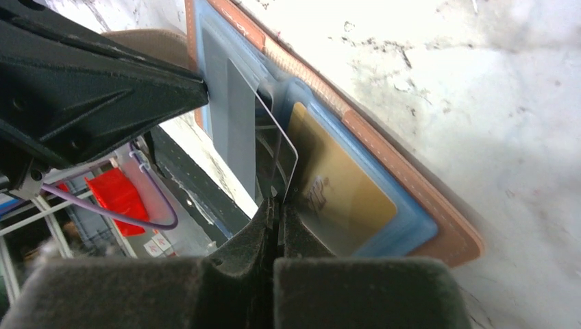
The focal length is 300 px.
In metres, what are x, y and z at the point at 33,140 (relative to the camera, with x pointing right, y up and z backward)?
(-0.118, 0.012, -0.133)

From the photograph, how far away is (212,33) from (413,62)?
0.306ft

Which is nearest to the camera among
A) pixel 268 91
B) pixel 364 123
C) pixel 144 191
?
pixel 364 123

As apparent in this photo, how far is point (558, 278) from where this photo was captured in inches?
3.03

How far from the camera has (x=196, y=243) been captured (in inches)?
17.67

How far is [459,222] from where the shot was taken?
86 millimetres

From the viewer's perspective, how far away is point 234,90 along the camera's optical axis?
0.457 ft

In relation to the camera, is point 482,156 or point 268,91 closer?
point 482,156

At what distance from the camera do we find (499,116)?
0.070m

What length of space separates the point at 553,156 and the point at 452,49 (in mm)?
33

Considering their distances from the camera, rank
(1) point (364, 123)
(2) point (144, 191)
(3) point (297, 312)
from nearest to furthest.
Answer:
(3) point (297, 312), (1) point (364, 123), (2) point (144, 191)

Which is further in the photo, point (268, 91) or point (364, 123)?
point (268, 91)

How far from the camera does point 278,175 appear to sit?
0.142 meters

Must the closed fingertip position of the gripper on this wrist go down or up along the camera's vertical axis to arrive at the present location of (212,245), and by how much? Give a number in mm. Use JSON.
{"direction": "down", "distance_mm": 79}

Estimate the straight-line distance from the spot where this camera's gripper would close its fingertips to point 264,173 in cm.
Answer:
1.8

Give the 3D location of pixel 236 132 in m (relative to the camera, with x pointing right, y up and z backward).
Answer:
(-0.030, 0.018, -0.158)

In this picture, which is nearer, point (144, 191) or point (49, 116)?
point (49, 116)

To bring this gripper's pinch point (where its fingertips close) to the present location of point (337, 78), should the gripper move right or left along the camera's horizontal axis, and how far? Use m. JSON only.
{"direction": "right", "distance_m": 0.021}

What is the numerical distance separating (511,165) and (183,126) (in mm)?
229

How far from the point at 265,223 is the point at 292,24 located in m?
0.071

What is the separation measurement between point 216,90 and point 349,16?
0.087 m

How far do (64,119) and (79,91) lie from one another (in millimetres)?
19

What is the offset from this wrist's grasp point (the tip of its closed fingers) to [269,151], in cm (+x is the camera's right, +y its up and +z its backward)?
(-0.5, 2.6, 1.1)

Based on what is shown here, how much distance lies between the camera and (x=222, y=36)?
5.11 inches

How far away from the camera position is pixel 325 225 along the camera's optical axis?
0.426 feet

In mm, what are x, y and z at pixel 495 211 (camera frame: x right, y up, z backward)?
(56, -13, -81)

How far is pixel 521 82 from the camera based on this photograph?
6.4cm
